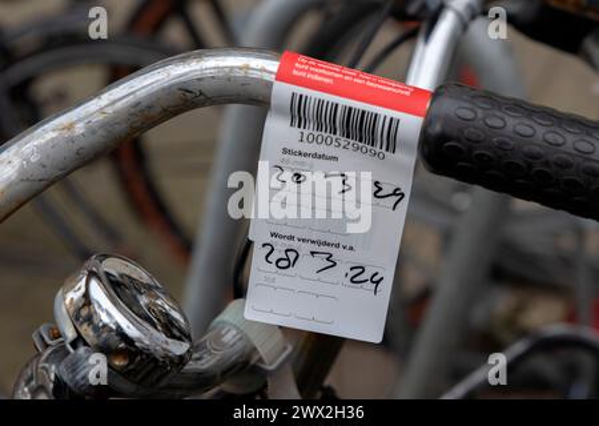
How far into the scene is the barcode, counting from the camera? No need to be exact. Tell me briefly.
=> 589 mm, roughly.
Width of the white sticker at (330, 199) please. No need to be exact. Tell me briefly.
=> I'd say 54 mm.
How big is the bicycle bell at (124, 320) along its longest side? No need to be exact. Tell me briefly.
=> Roughly 50 mm.
Give me the longest visible dimension of the red band on sticker at (352, 84). No need to be exact. Tell me briefly.
=> Estimated 54 mm.
What's the real length of the barcode, longest dimension? No need to be exact. Tell me briefly.
=> About 39 mm, I think.
how long the white sticker at (330, 199) is? No need to be exact. Tell me briefly.
=> Approximately 97 mm.
